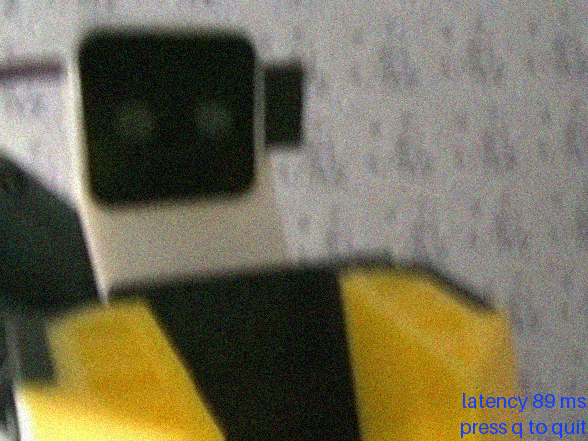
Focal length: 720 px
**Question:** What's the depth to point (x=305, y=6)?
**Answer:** 690 millimeters

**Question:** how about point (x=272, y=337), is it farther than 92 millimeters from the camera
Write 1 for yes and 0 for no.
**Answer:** 1

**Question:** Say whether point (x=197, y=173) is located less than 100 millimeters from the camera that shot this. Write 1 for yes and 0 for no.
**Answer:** 0

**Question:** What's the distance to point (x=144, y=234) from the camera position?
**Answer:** 184 millimeters

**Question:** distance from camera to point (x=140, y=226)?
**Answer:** 184 millimeters

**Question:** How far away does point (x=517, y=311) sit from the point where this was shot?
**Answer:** 731 millimeters

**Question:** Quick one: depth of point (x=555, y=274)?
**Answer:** 725 millimeters

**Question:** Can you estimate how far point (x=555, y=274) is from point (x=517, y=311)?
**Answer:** 56 millimeters

